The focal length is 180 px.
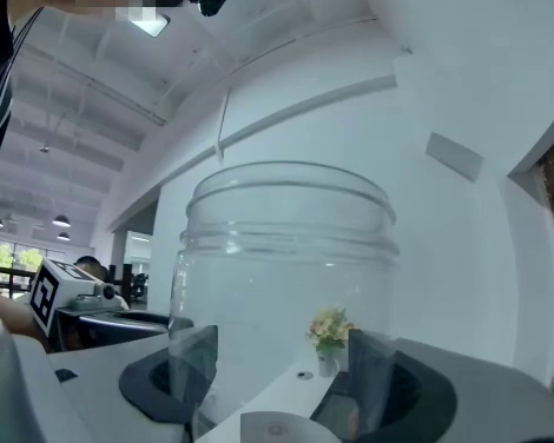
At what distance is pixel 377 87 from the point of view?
777mm

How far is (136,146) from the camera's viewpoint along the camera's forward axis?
3.059 metres

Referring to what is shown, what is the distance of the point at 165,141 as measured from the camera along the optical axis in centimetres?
210.1

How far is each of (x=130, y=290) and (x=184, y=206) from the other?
2104 mm

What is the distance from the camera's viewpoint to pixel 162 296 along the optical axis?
1322mm

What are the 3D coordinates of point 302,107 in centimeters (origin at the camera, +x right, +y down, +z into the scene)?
(14.9, -69.8, 99.2)

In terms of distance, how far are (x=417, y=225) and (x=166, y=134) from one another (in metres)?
2.886

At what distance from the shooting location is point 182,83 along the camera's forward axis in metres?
1.912

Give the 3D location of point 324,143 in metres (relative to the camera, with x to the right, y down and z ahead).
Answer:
(0.245, -0.411, 0.874)

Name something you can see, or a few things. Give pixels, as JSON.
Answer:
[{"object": "cup", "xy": [290, 277]}]

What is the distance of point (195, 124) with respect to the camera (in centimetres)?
168.8

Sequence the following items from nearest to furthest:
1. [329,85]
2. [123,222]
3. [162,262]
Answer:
[329,85]
[162,262]
[123,222]

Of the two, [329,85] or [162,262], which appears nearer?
[329,85]

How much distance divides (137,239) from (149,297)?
4.730 meters

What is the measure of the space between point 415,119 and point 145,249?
22.423 feet

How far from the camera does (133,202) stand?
2.290 metres

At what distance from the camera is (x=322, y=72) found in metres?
0.948

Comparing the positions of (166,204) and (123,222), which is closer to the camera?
(166,204)
